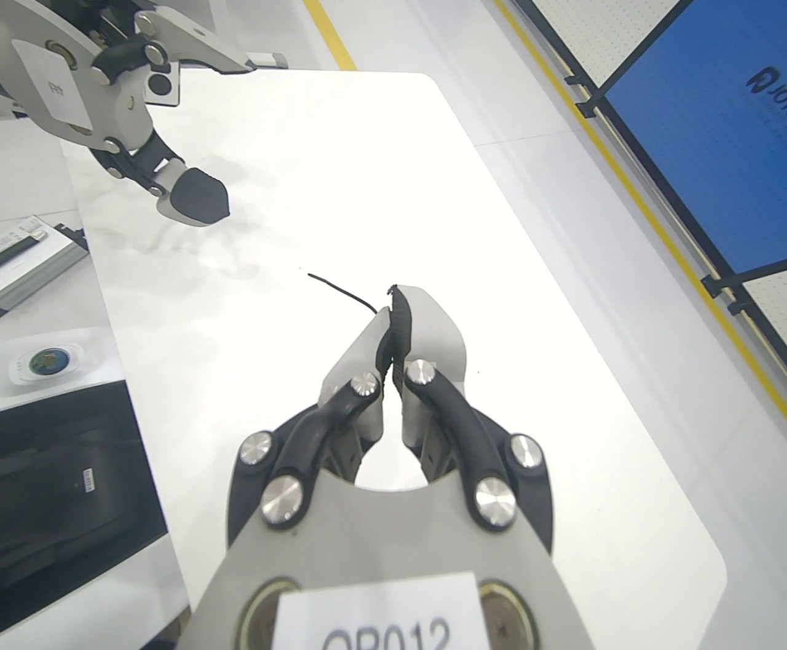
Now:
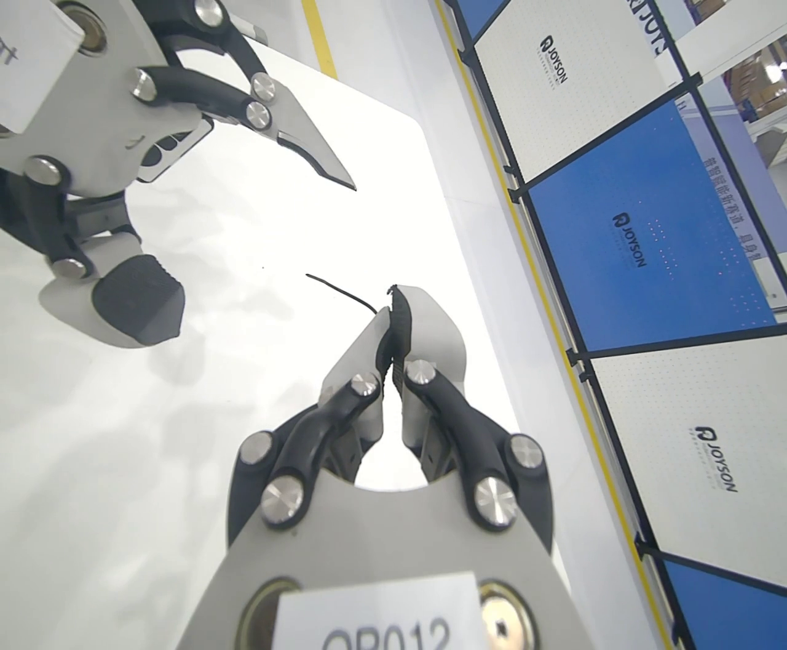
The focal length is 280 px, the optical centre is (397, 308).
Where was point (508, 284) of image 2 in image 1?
[597, 217]
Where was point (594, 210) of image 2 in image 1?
[708, 86]
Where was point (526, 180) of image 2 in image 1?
[599, 83]
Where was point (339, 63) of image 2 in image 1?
[354, 53]
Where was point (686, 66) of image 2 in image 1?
out of view
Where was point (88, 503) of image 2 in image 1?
[211, 470]
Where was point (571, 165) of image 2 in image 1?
[660, 39]
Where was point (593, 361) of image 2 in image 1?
[746, 284]
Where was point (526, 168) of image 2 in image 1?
[596, 70]
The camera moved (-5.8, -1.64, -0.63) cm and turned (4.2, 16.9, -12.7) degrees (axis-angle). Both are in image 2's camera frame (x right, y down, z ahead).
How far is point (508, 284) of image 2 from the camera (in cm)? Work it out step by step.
Same point in image 1: (597, 217)
Lens distortion: small
Without the rotation = (597, 217) rotated by (-4.2, -16.9, 12.7) degrees = (500, 281)
Disparity in x = 500 − 508 = -8 px, too small to triangulate
Estimated depth ≈ 195.9 cm
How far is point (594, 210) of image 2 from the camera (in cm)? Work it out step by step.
Same point in image 1: (708, 86)
Lens distortion: small
Without the rotation = (708, 86) rotated by (-4.2, -16.9, 12.7) degrees = (585, 208)
Disparity in x = 585 − 594 = -9 px, too small to triangulate
Estimated depth ≈ 198.5 cm
